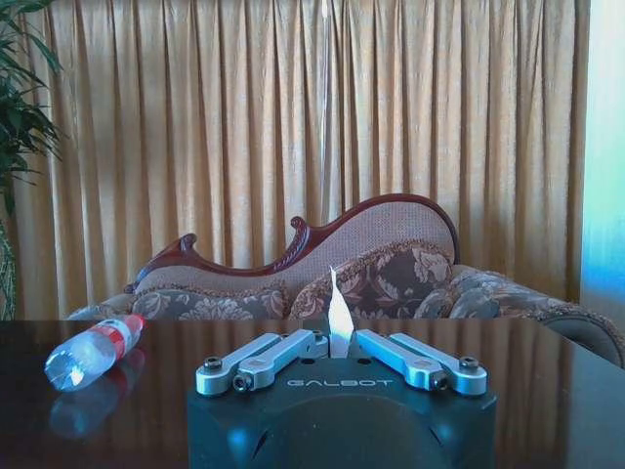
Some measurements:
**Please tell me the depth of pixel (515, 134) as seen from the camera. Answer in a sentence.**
Along the camera's viewing axis, pixel (515, 134) is 2.42 m out.

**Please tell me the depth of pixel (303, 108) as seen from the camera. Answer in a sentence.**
Pixel (303, 108) sits 2.41 m from the camera.

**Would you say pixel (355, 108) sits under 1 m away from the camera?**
no

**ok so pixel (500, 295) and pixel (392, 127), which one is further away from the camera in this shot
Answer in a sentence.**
Between pixel (500, 295) and pixel (392, 127), the one lying at greater depth is pixel (392, 127).

